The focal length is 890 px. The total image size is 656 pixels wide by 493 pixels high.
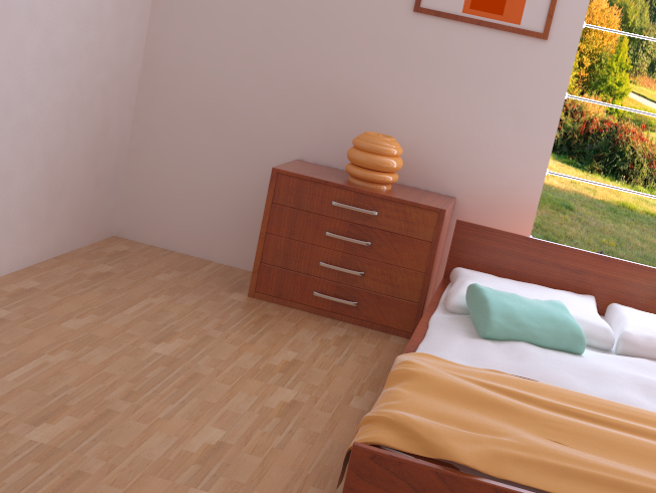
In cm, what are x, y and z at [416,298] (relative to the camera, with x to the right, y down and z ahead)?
(40, 23, 400)

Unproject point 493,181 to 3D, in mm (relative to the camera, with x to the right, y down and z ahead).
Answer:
(792, -313, 4220)

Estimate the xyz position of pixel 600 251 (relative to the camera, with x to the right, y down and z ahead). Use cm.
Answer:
(193, 4, 619)

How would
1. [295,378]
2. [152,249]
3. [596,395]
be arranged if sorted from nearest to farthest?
1. [596,395]
2. [295,378]
3. [152,249]

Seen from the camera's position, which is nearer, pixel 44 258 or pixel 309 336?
pixel 309 336

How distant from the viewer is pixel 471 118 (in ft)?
13.7

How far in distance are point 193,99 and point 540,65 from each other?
5.66ft

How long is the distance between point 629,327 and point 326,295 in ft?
4.44

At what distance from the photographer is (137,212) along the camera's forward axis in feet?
15.4

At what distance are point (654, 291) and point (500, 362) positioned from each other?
1.26m

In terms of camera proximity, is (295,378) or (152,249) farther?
(152,249)

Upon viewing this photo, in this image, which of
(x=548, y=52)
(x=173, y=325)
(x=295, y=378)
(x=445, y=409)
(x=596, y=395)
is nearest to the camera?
(x=445, y=409)

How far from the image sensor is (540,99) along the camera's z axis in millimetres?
4098

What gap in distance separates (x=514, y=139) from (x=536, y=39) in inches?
18.6

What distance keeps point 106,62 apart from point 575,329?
96.4 inches

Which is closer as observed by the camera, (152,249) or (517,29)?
(517,29)

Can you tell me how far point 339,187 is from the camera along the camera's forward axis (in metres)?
3.98

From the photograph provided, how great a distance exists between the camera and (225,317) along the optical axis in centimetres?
385

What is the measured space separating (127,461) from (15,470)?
295 mm

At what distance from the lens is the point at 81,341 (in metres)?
3.30

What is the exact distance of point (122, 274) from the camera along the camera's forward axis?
13.6 feet

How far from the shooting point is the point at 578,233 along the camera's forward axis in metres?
6.20

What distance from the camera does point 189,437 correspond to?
9.01ft
